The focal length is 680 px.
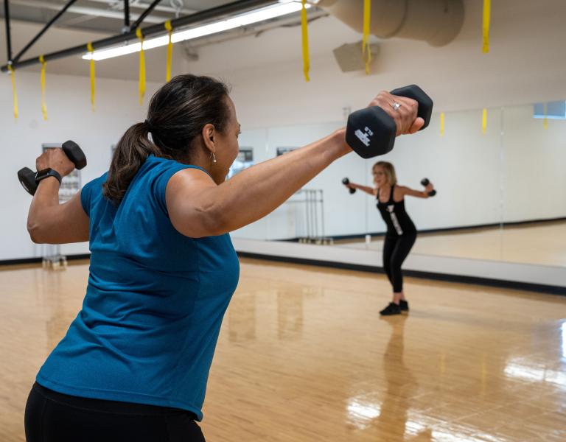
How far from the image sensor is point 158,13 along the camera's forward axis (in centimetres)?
1045

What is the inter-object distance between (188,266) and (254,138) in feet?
34.2

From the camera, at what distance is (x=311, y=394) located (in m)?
4.18

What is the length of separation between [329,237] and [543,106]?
3.87 m

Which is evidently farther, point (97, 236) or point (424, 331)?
point (424, 331)

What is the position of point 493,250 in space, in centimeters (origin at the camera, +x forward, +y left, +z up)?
(822, -256, -36)

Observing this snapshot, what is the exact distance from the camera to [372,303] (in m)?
7.23

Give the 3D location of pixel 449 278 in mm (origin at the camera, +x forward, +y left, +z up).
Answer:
(8602, -2117, -737)

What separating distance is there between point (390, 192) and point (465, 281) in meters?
2.26

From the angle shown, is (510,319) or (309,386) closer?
(309,386)

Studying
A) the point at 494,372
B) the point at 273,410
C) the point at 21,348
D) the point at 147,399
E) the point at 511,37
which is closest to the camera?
the point at 147,399

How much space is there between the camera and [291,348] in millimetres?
5363

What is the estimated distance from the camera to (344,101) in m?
9.80

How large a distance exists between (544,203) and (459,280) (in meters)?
1.39

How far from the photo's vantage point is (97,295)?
4.04 feet

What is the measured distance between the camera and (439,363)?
4.87m

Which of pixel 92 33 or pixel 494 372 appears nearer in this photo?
pixel 494 372

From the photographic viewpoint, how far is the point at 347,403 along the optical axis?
400 cm

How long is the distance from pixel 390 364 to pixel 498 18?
4814 mm

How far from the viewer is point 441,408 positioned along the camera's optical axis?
3.90m

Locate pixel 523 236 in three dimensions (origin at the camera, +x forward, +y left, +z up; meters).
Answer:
(8.07, -2.88, -0.19)

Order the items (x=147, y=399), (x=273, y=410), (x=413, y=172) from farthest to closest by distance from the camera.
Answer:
1. (x=413, y=172)
2. (x=273, y=410)
3. (x=147, y=399)

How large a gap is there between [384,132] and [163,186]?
1.24 ft
